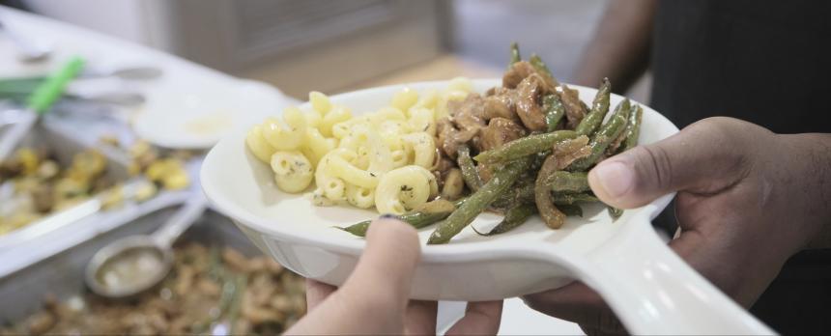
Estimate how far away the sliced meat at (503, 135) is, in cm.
59.9
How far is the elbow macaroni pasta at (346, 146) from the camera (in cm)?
62.0
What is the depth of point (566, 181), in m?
0.564
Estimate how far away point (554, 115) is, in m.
0.606
